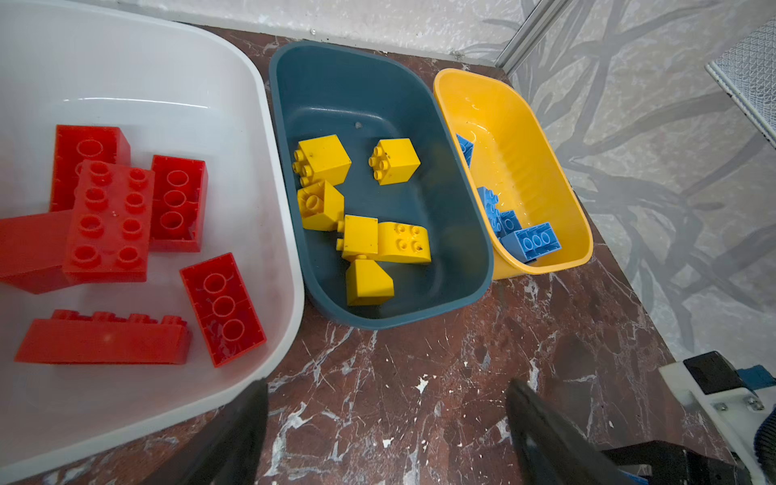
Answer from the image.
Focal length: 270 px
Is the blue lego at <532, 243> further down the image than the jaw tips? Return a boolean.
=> False
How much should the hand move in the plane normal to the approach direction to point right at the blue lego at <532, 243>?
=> 160 millimeters to the right, then 46 millimeters down
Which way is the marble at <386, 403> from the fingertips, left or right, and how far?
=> 2 millimeters to the right
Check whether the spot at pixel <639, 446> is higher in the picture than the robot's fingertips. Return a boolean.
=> False
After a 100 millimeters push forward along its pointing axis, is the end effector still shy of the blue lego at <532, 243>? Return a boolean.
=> True
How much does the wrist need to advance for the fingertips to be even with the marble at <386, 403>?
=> 81 millimeters
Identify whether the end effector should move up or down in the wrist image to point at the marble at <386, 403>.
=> Down
